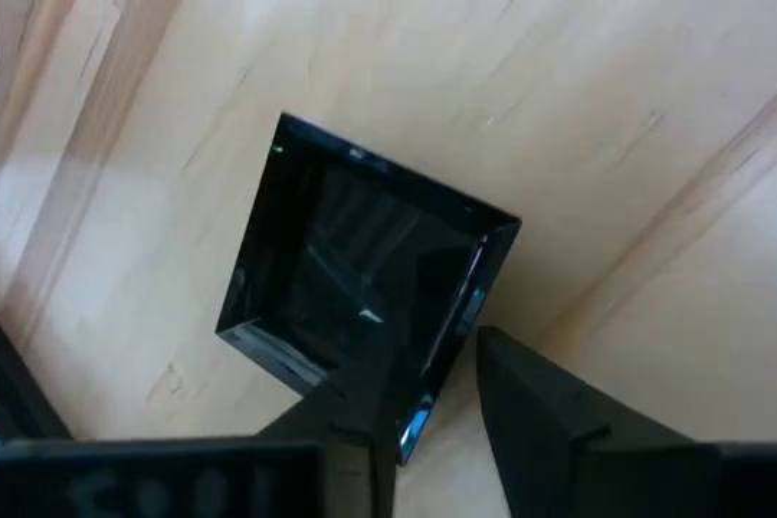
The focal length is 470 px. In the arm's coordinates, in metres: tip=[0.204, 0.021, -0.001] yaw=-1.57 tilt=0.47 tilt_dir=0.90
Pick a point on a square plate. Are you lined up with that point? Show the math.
Square plate: at (364, 334)
Spot straight below the gripper: (442, 344)
Offset right in the image ≈ -0.018 m
Offset up in the image ≈ 0.001 m
Image right, in the arm's axes = (cos(yaw), sin(yaw)) = (cos(-1.57), sin(-1.57)) = (0.001, -1.000)
Image up, in the arm's axes = (-sin(yaw), cos(yaw)) = (1.000, 0.001)
Move = offset right × image right + offset up × image up = -0.018 × (0.001, -1.000) + 0.001 × (1.000, 0.001) = (0.001, 0.018) m
Goal = tip + move = (0.204, 0.021) + (0.001, 0.018) = (0.205, 0.039) m
Distance to move = √(0.001² + 0.018²) = 0.018 m
Lined up (within 0.02 m)? 0.018 < 0.02, so yes
